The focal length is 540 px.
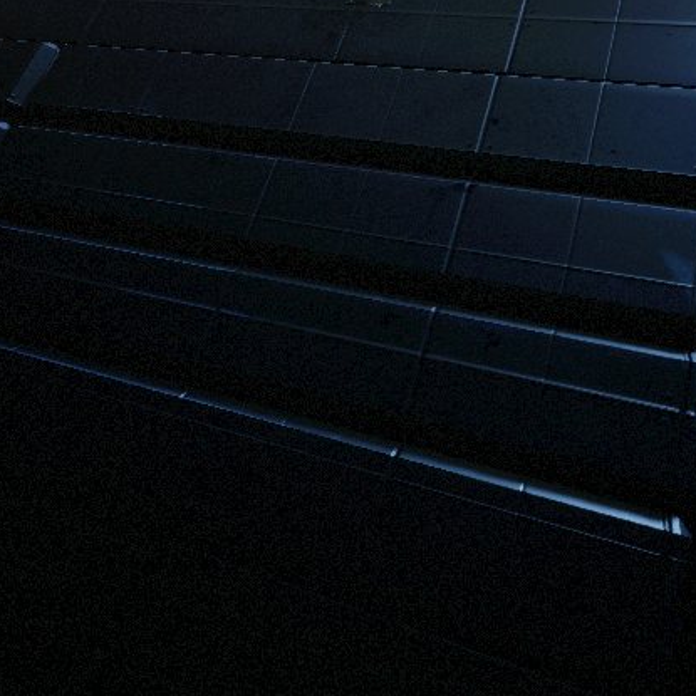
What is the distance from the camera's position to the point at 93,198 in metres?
4.56

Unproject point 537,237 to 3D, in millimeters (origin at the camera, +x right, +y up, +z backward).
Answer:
(1229, 716, -3279)

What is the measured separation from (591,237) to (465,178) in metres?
1.08

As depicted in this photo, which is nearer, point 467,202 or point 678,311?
point 678,311

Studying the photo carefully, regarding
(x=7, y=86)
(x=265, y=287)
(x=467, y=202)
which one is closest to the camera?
(x=467, y=202)

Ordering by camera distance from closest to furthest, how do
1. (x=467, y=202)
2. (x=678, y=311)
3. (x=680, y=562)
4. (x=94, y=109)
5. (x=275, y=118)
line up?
(x=680, y=562) → (x=678, y=311) → (x=467, y=202) → (x=275, y=118) → (x=94, y=109)

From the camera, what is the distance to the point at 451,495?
9.94ft

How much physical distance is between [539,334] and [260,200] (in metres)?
2.26

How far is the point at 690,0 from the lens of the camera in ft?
11.9

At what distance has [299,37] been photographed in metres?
4.72

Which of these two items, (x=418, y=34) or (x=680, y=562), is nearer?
(x=680, y=562)

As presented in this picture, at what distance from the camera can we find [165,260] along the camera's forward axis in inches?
163

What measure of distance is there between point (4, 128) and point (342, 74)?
3257mm

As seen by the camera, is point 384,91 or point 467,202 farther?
point 384,91

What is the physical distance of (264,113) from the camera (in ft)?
14.1

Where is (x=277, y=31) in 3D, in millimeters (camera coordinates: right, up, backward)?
(-623, 2902, -4825)

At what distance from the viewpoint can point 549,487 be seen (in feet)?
9.60

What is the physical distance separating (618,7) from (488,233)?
232 centimetres

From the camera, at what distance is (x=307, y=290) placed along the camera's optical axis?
370 centimetres

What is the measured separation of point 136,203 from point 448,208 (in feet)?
8.14

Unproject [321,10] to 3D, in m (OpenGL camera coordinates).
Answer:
(-0.23, 3.08, -4.74)

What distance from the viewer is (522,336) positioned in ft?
10.3

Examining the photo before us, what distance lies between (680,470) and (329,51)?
4.21 metres
